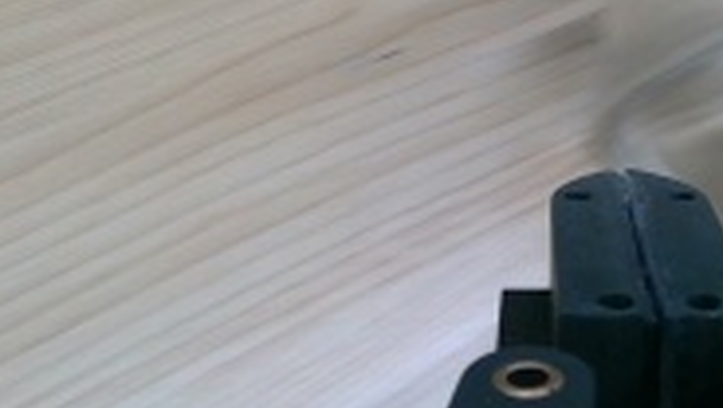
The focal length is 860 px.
The spot at pixel <575, 343> is at a depth of 8.1 cm.
The spot at pixel <556, 394> and the spot at pixel <575, 343> sit about 1.2 cm from each other.
The distance of the spot at pixel <520, 315> from the spot at pixel <646, 307> is about 1.9 cm.
The spot at pixel <520, 315> appears at a camera distance of 9.7 cm.
